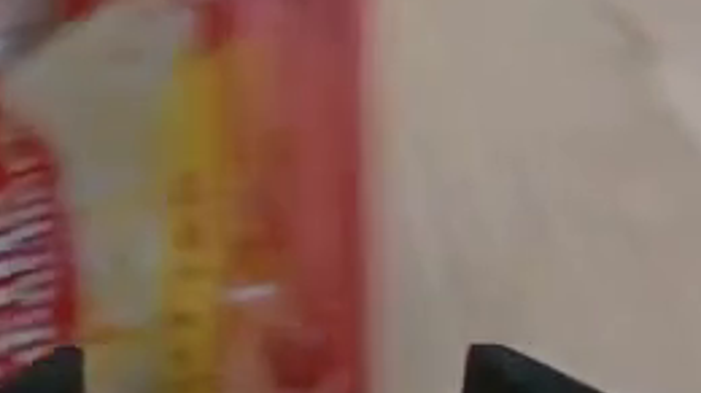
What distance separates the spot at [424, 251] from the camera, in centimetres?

~20.7 centimetres

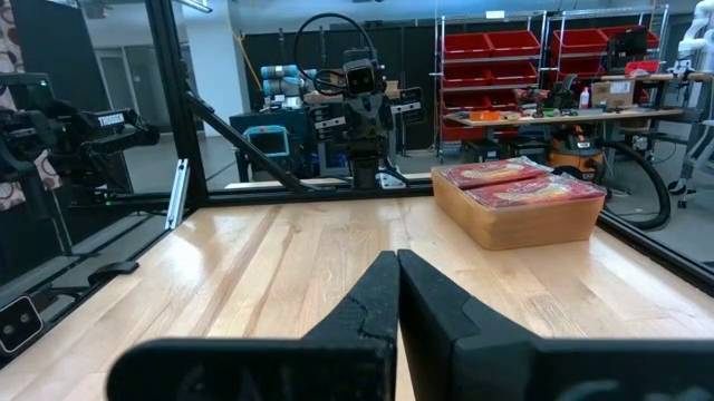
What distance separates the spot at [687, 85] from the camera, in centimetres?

~285.1 centimetres

